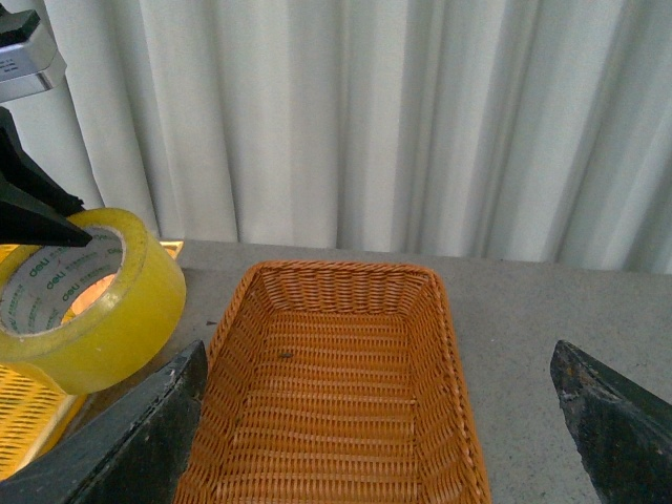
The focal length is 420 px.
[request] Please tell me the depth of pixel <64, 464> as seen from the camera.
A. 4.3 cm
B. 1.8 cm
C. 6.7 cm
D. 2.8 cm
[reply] C
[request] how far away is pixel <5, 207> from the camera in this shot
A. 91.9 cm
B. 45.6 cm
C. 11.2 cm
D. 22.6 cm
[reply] D
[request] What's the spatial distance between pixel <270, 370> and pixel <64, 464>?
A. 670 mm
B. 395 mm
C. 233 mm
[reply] B
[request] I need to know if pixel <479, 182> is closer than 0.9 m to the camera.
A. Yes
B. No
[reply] A
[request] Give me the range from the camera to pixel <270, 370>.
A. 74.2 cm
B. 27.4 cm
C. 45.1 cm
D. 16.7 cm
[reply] C
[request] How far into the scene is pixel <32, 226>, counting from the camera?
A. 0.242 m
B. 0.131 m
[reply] A
